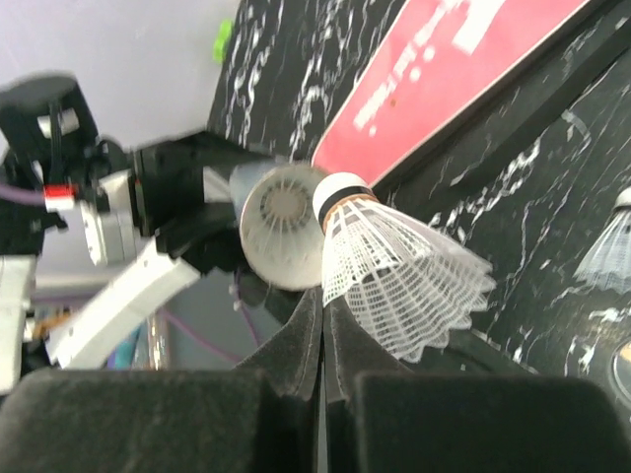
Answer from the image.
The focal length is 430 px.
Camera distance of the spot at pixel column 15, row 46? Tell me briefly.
Depth: 59.5 cm.
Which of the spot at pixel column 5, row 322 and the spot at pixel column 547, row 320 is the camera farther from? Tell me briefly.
The spot at pixel column 5, row 322 lies farther out.
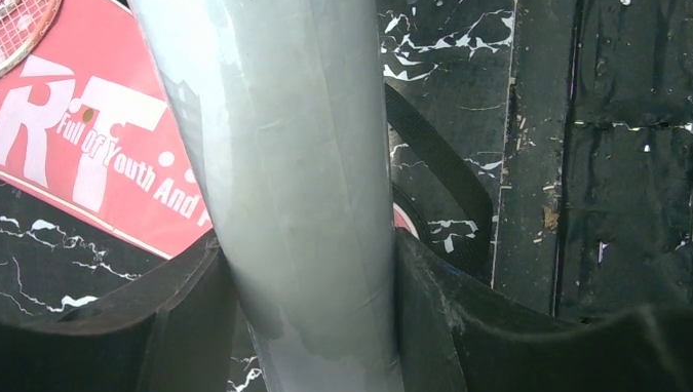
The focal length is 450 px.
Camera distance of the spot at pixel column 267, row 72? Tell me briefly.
Depth: 8.4 cm.
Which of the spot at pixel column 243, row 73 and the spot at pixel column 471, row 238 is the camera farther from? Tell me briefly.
The spot at pixel column 471, row 238 lies farther out.
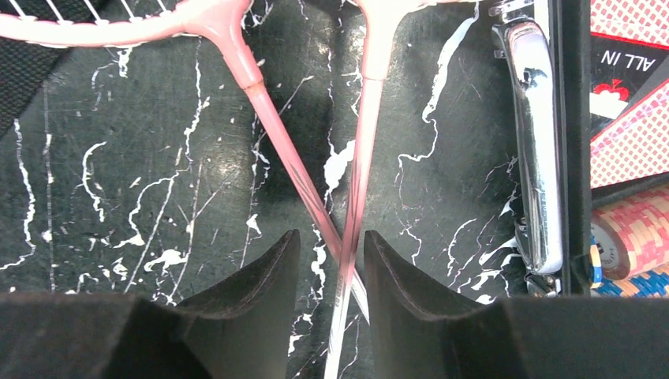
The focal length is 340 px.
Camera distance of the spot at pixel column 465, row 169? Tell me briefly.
Depth: 17.9 cm.
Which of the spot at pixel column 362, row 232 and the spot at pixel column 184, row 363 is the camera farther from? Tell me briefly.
The spot at pixel column 362, row 232 lies farther out.
